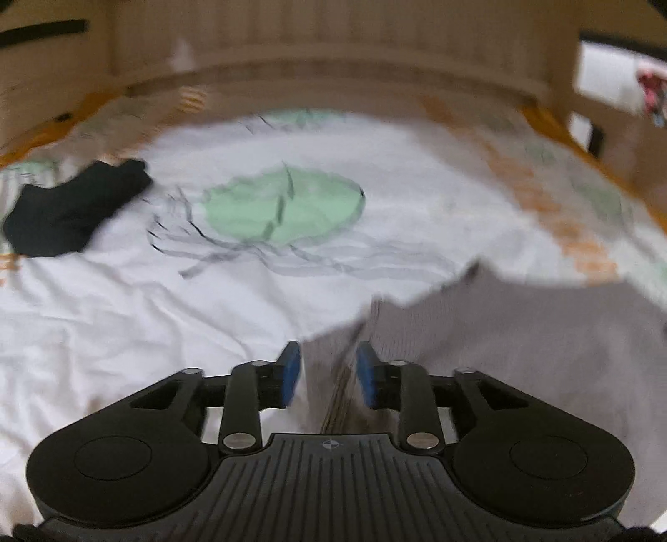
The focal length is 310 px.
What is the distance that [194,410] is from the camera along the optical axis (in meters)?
0.07

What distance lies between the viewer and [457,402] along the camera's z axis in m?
0.08

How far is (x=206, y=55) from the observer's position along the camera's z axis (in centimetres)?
86.2

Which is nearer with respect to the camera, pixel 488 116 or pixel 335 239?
pixel 335 239

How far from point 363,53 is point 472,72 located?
1.394 feet

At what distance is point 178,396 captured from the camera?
0.07 metres

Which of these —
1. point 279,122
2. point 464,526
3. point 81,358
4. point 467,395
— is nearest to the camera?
point 464,526

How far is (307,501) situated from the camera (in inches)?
1.76

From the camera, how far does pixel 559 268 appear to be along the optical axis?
304 millimetres

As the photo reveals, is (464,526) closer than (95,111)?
Yes

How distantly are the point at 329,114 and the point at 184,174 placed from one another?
0.43 meters

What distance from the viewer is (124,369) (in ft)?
0.64

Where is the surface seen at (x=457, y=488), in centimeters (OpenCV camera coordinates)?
(2.4, 4.0, 4.6)

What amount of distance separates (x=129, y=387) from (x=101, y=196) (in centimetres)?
32.7

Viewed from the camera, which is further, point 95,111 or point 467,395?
point 95,111

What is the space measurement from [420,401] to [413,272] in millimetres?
226

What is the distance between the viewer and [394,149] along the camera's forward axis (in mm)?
570

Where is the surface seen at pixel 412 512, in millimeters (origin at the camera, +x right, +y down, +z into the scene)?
(14, 40, 41)

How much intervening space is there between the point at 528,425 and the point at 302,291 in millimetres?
224

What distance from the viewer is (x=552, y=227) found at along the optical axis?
1.232ft

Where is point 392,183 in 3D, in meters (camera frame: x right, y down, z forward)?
(0.097, -0.151, 0.460)

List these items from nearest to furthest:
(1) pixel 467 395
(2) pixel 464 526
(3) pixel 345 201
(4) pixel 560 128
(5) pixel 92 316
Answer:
(2) pixel 464 526 → (1) pixel 467 395 → (5) pixel 92 316 → (3) pixel 345 201 → (4) pixel 560 128

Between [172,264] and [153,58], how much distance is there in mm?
1173
